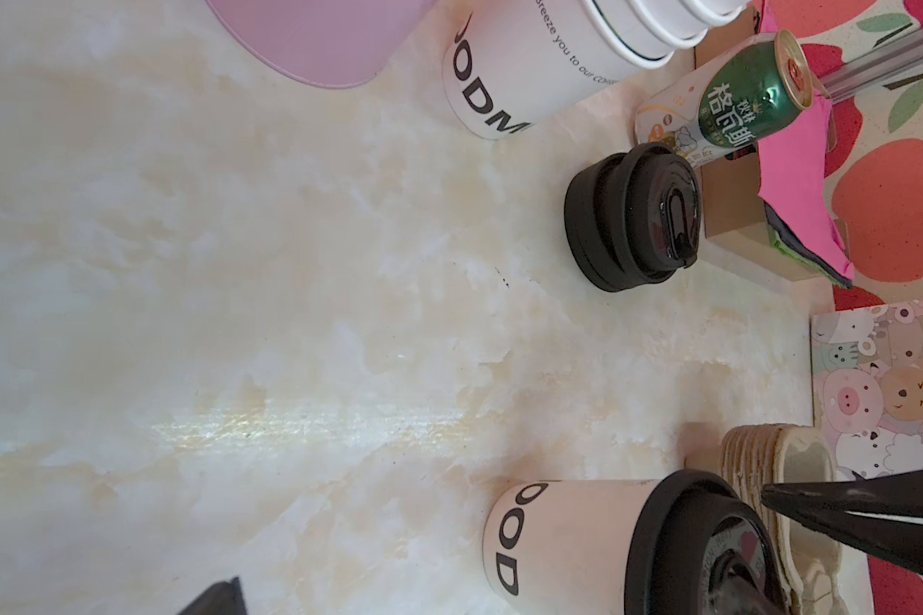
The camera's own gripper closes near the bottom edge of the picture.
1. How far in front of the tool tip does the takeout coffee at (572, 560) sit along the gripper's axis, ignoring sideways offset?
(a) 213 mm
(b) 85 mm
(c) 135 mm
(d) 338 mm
(b) 85 mm
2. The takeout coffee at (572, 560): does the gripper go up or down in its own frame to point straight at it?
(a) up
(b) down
(b) down
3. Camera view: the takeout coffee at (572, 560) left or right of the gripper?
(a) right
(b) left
(a) right
